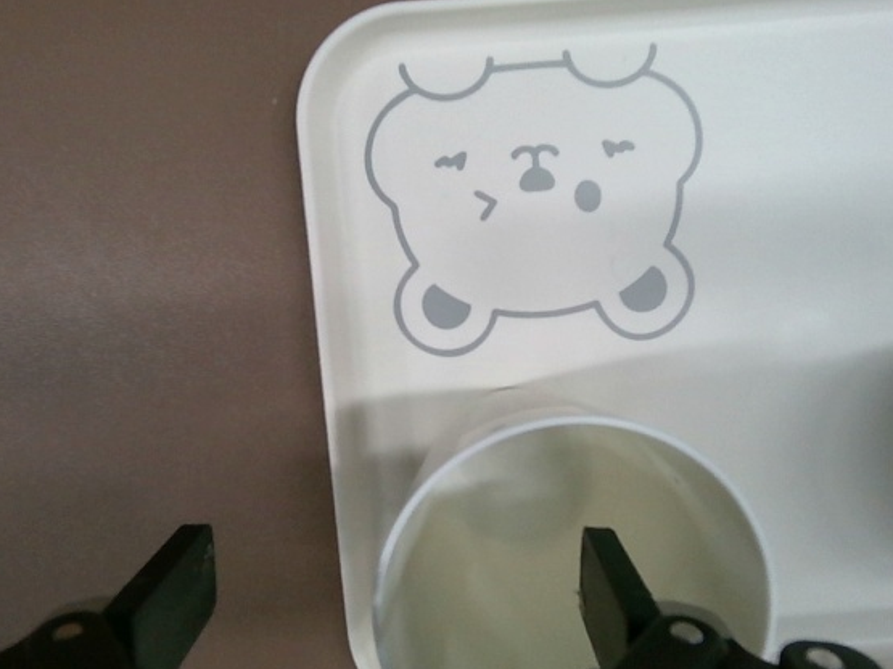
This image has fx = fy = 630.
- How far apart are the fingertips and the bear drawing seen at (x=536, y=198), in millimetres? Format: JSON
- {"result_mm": 114}
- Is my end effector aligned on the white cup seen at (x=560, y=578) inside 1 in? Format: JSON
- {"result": false}
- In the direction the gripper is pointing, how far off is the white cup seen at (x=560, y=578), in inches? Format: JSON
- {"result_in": 1.1}
